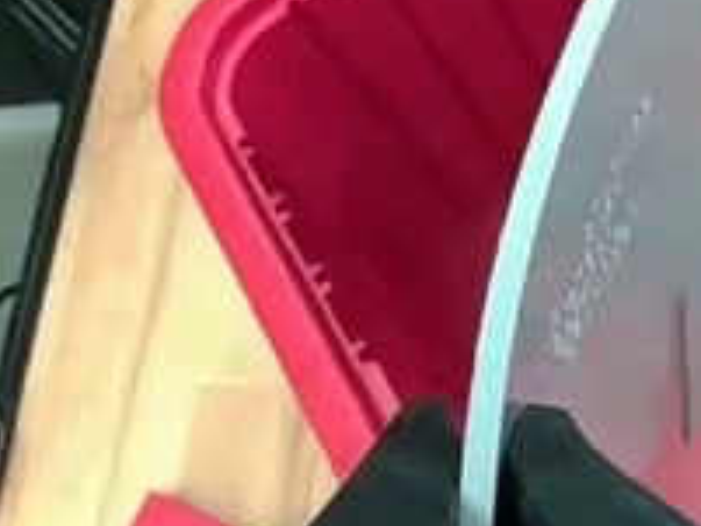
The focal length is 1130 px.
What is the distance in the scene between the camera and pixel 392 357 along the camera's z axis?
1.273 ft

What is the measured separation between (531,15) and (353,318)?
0.161 meters

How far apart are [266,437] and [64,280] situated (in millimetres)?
168

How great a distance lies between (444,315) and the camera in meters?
0.524

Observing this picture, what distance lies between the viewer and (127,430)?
1.948ft

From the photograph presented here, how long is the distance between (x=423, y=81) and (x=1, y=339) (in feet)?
1.057

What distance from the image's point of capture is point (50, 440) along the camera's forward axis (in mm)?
608

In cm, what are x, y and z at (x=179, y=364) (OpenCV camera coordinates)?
(-8.9, 5.3, 59.9)

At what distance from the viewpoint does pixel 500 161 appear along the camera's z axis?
20.20 inches

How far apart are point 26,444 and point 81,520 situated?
60 mm

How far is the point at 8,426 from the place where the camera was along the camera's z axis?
617 millimetres

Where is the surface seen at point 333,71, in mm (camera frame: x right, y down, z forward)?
(-6, -72, 429)

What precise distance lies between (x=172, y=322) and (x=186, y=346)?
0.059 feet

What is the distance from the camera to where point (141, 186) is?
659 millimetres

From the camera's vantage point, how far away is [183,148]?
15.70 inches

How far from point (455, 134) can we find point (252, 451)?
191 mm

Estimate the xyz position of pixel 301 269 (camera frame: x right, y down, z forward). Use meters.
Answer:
(-0.016, 0.002, 0.370)

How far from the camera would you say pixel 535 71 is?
0.479 metres
